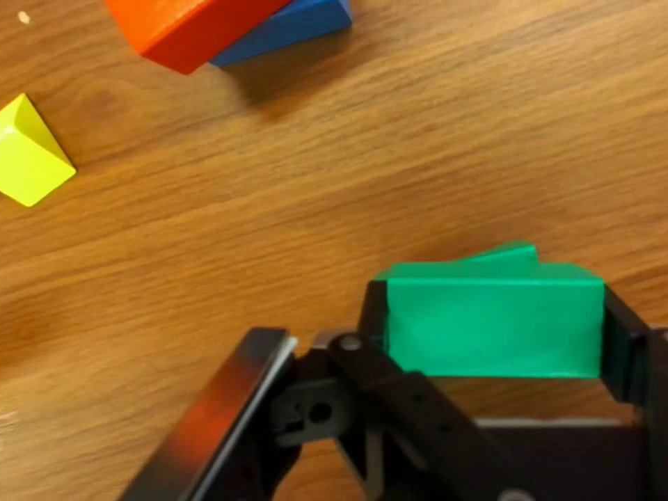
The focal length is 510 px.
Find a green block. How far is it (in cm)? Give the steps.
Location: (496, 315)
Opposite edges: (388, 308), (603, 311)
Apparent size = √((603 − 388)² + (311 − 308)²) = 215 px
Physical size ≈ 6.2 cm
Distance from the camera = focal length × physical size / apparent size = 510 × 6.2 / 215 = 14.7 cm
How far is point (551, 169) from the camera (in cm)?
20.3
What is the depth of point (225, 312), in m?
0.226
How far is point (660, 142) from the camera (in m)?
0.197
